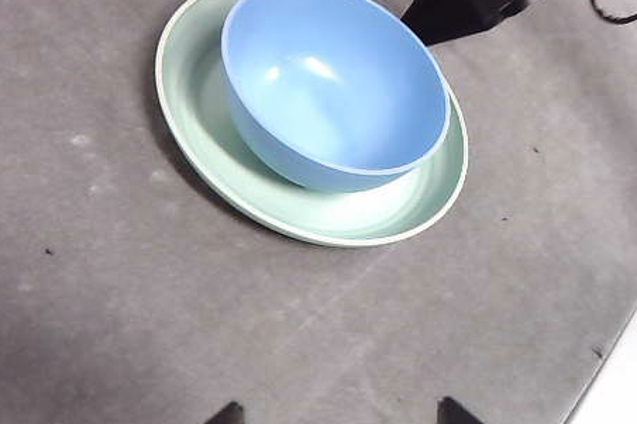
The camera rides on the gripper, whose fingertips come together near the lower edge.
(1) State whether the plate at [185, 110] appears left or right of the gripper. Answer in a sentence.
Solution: It's left for the plate at [185, 110].
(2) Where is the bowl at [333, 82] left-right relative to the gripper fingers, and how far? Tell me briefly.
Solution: Probably 0.8 cm to the left.
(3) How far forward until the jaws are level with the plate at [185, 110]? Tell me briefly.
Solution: 26.4 cm in the pointing direction.
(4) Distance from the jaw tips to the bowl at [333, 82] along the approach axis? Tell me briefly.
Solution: Approx. 33.9 cm.
